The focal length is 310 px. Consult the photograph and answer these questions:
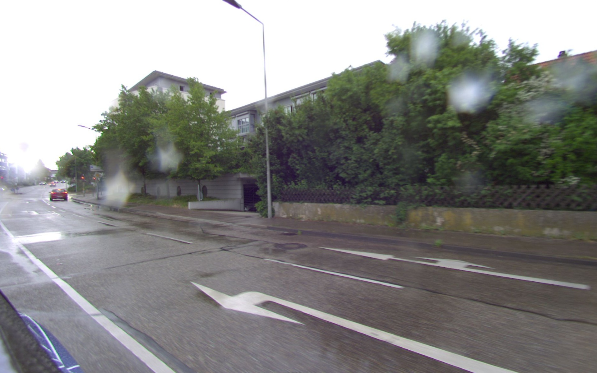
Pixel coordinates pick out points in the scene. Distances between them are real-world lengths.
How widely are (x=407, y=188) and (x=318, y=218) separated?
11.4 ft

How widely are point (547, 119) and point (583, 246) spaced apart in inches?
118

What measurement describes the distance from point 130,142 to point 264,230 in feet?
57.8

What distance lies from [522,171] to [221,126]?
18.1 m

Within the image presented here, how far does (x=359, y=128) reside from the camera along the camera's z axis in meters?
11.8

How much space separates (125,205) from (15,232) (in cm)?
1683

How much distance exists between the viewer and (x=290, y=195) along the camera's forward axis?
517 inches

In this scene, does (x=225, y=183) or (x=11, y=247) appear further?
(x=225, y=183)

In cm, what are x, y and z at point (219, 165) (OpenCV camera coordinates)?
(-516, -136, 2147)

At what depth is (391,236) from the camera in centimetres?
1006

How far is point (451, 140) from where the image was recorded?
30.8 feet

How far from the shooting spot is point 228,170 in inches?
932

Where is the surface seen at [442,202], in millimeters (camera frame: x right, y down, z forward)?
(4395, 490, 9168)

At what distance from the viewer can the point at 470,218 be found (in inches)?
338

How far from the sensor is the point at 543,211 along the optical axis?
756 centimetres

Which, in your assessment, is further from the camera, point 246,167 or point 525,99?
point 246,167

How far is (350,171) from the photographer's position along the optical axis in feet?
36.3

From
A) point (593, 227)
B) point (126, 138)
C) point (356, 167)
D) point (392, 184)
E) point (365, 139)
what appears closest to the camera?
point (593, 227)

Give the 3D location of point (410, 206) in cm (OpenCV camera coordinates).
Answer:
(368, 66, 980)

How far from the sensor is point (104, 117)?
28.5m

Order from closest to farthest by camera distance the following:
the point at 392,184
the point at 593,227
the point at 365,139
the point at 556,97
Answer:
1. the point at 593,227
2. the point at 556,97
3. the point at 392,184
4. the point at 365,139

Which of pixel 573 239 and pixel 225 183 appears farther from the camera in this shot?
pixel 225 183

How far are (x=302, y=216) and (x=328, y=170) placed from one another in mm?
2139
